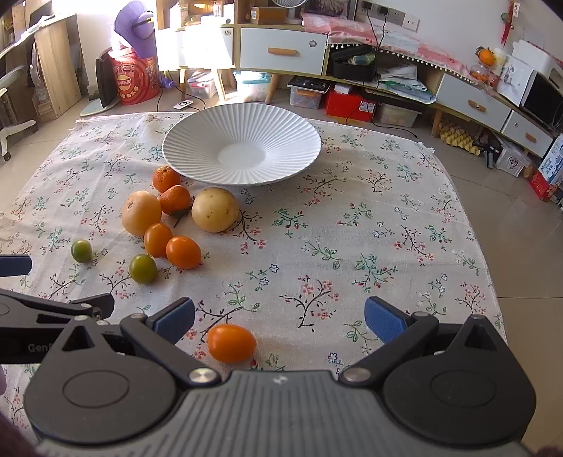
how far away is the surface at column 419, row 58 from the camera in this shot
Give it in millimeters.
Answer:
About 806 mm.
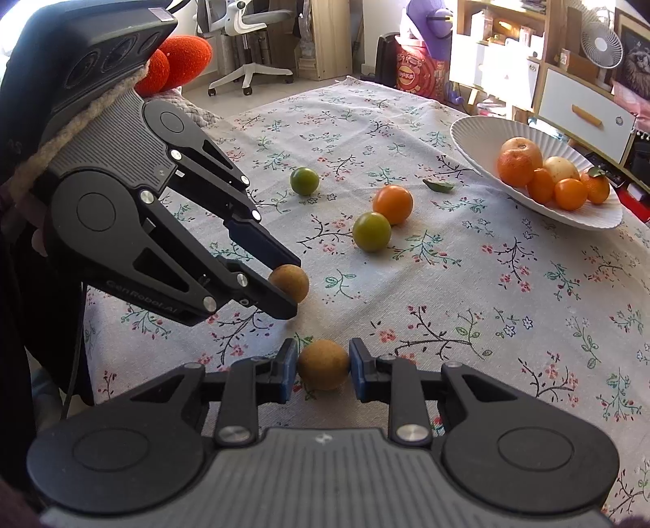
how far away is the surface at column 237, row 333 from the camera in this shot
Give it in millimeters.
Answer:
About 183 mm.
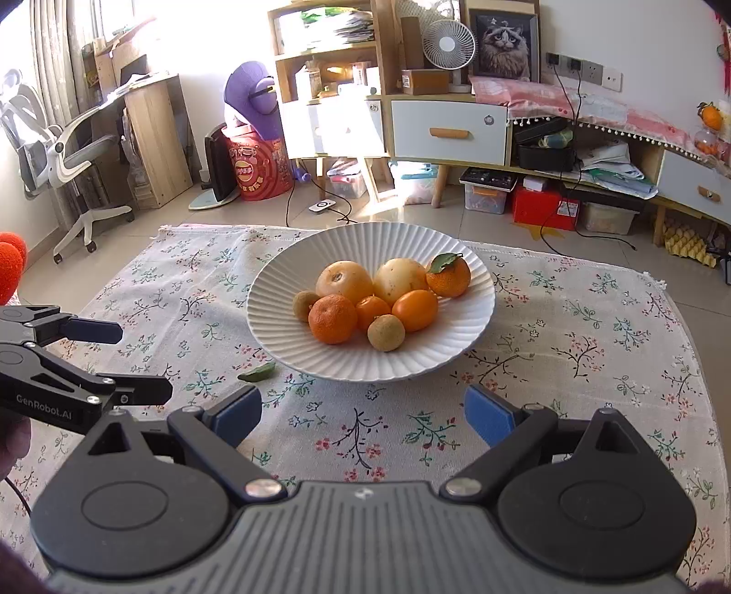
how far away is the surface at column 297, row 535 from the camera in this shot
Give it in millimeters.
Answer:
About 42 mm.
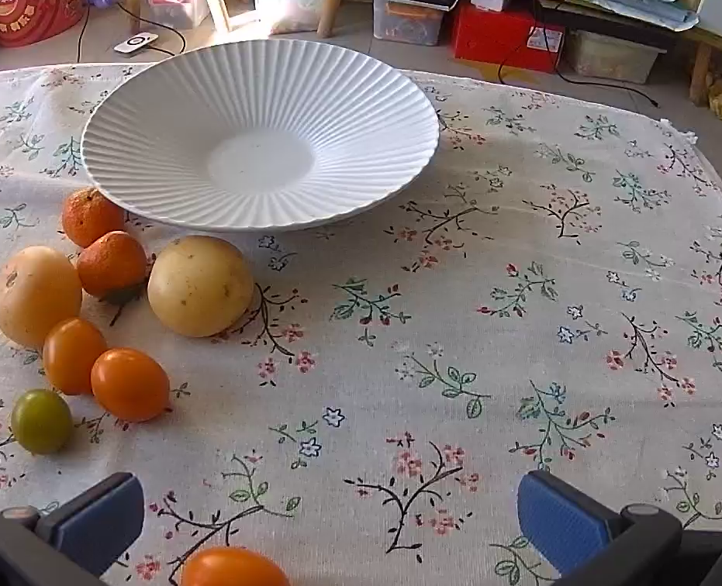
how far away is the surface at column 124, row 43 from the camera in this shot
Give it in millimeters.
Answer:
About 1121 mm.
